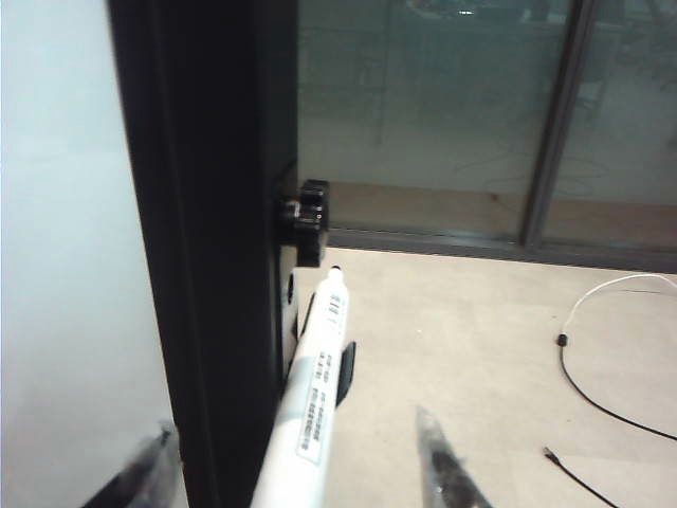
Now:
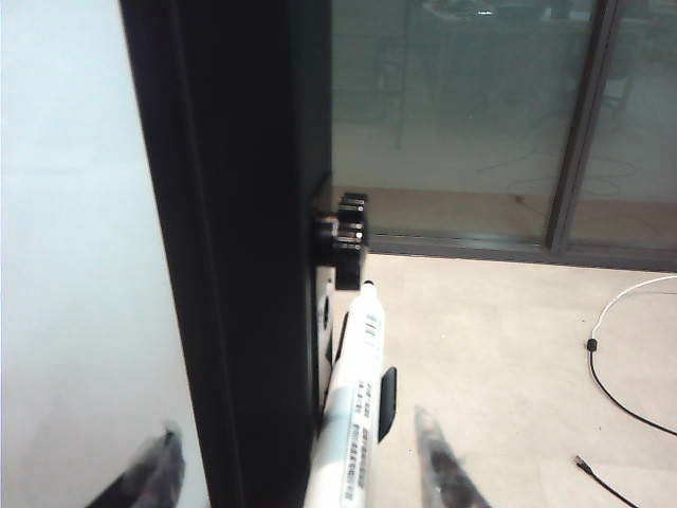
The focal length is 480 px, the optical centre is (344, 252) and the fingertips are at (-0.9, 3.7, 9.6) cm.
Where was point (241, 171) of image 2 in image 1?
[215, 158]
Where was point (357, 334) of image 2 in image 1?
[321, 312]
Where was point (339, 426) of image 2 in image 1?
[300, 390]
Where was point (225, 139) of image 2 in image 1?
[201, 128]
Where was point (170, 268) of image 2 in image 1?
[149, 258]
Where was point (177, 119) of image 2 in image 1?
[158, 109]
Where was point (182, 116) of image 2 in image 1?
[163, 107]
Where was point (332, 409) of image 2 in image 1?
[295, 375]
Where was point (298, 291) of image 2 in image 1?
[264, 267]
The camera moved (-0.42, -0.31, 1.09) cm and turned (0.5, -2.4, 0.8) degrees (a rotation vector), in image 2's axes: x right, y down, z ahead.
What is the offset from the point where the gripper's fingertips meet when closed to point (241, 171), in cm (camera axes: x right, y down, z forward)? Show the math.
Same point in image 1: (215, 158)
Lens distortion: small
Without the rotation = (215, 158) rotated by (-0.5, 2.4, -0.8) degrees = (235, 165)
Disparity in x = 235 - 241 = -6 px, too small to triangulate
Depth by eye ~ 8.3 cm
Right of the camera = (x - centre x) * depth / focal length = (241 - 344) * 8.3 / 480 = -1.8 cm
Down from the camera = (y - centre y) * depth / focal length = (171 - 252) * 8.3 / 480 = -1.4 cm
From the fingertips = (right, down, depth) - fingertips = (-1.8, -1.4, 8.3) - (-0.9, 3.7, 9.6) = (-0.9, -5.1, -1.3) cm
If I closed now, would that point be between the fingertips? no
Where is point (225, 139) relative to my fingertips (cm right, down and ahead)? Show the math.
Same point in image 1: (201, 128)
Lens distortion: small
Without the rotation = (201, 128) rotated by (-0.5, 2.4, -0.8) degrees = (221, 136)
Disparity in x = 221 - 225 = -4 px, too small to triangulate
Depth by eye ~ 8.0 cm
Right of the camera = (x - centre x) * depth / focal length = (225 - 344) * 8.0 / 480 = -2.0 cm
Down from the camera = (y - centre y) * depth / focal length = (139 - 252) * 8.0 / 480 = -1.9 cm
From the fingertips = (right, down, depth) - fingertips = (-2.0, -1.9, 8.0) - (-0.9, 3.7, 9.6) = (-1.1, -5.6, -1.6) cm
If I closed now, would that point be between the fingertips? no
